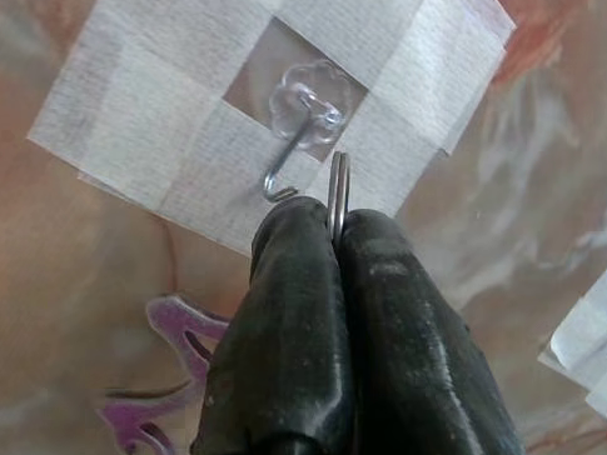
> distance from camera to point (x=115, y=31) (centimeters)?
11 cm
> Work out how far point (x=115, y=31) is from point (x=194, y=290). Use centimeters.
7 cm
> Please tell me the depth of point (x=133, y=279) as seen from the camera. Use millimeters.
131 mm
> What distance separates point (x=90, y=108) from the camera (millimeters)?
110 mm
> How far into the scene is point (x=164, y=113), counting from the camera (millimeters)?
117 mm
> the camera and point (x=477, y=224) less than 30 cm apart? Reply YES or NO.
YES
